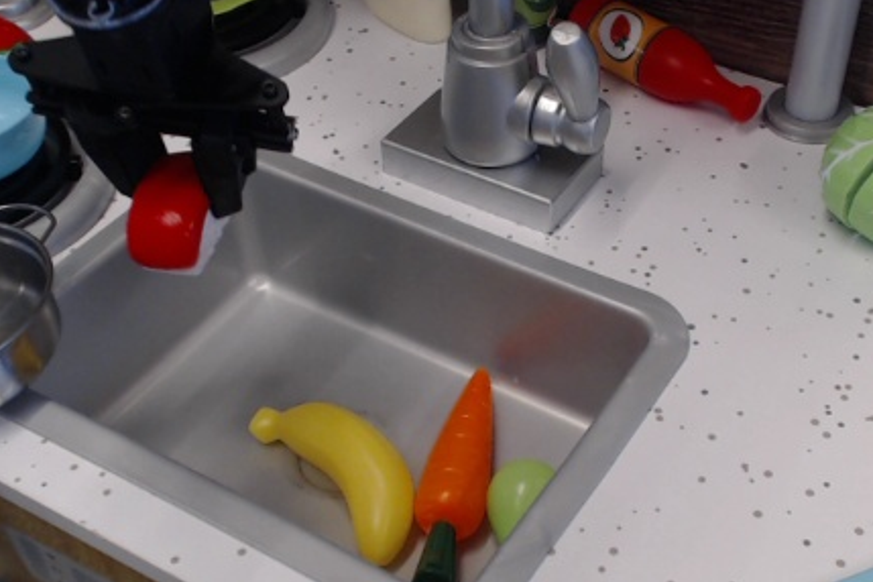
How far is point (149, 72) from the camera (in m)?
0.424
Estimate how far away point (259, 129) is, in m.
0.454
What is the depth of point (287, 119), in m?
0.456
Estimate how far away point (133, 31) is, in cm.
39.9
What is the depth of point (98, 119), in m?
0.455
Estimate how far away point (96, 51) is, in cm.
41.9
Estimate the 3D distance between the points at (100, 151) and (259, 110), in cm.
6.4
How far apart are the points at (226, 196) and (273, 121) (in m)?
0.045
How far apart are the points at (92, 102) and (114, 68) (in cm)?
3.4
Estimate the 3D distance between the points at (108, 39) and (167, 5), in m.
0.026
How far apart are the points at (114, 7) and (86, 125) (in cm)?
6.8
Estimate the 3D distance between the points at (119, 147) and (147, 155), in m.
0.028
